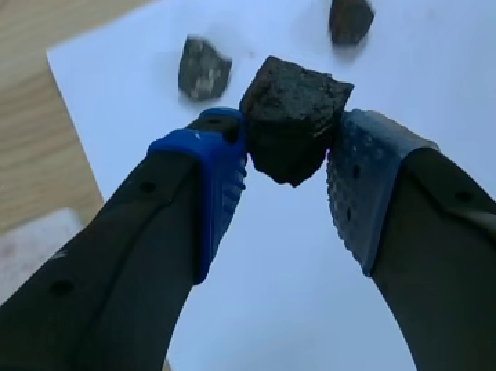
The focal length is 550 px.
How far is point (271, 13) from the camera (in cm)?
25.6
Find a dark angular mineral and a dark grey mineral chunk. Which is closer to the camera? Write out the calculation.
Dark angular mineral: pixel (292, 105), depth ≈ 11.7 cm
Dark grey mineral chunk: pixel (205, 69), depth ≈ 23.4 cm
Compare the depths: 11.7 < 23.4
Closer to the camera: dark angular mineral
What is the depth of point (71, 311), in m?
0.071
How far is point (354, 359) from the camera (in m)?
0.220
